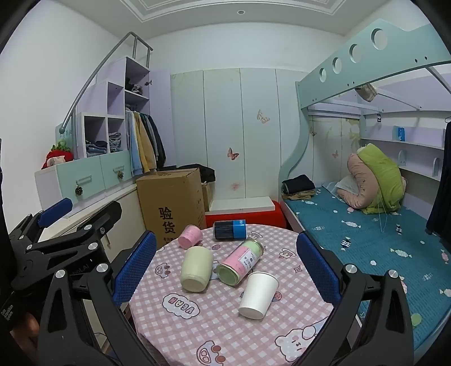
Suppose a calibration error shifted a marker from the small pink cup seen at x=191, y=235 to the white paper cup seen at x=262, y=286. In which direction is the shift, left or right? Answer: Right.
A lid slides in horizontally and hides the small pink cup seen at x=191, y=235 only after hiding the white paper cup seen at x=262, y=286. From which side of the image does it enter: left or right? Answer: Right.
